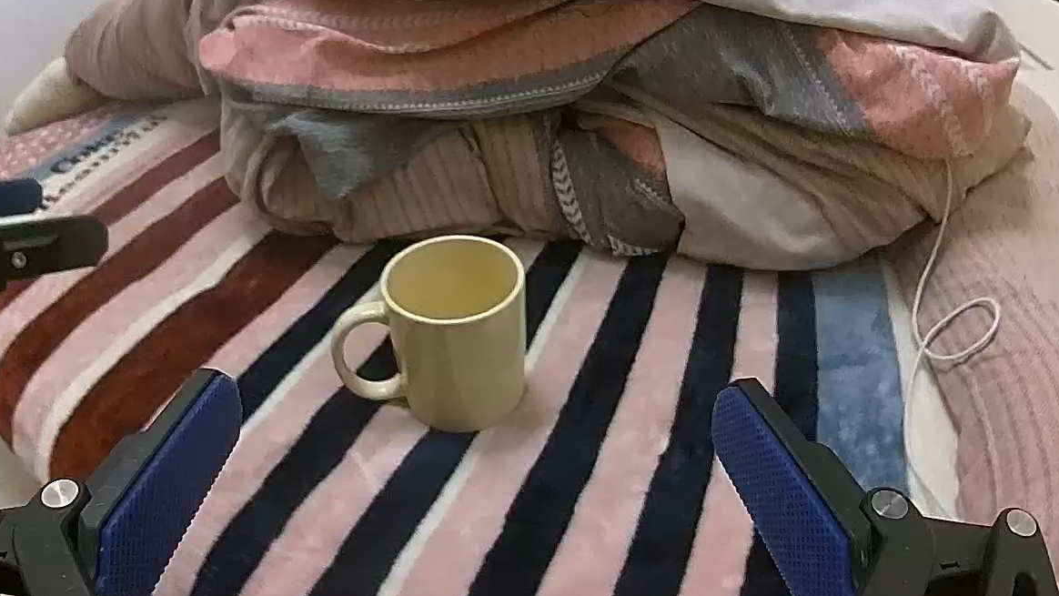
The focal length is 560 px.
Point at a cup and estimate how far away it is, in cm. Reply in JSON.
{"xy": [480, 285], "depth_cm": 33.5}
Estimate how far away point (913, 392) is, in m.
0.28
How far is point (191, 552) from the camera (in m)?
0.22
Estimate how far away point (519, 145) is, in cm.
44.6
